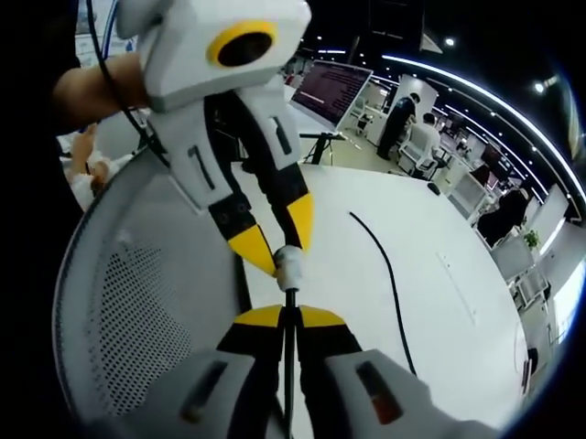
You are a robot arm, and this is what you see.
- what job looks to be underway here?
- two grippers seem to be handling a thin black cable and a small whitish piece on it.
- Could you work out the distance between the spot located at (288,263) and the spot at pixel (273,130) in cm?
- approx. 8.5 cm
- I need to know: is the spot located at (288,263) over 7.8 cm from the camera? Yes or no?
- yes
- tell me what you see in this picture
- two grippers with yellow-tipped fingers meet at a small whitish piece and a black cable over a white table, with people and screens in an office behind.
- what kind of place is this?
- a white table in an open office
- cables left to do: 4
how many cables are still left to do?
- there are 4 cables left to do.
- Is distance camera to the spot at pixel (296,243) smaller than 7.5 cm? Yes or no?
- no
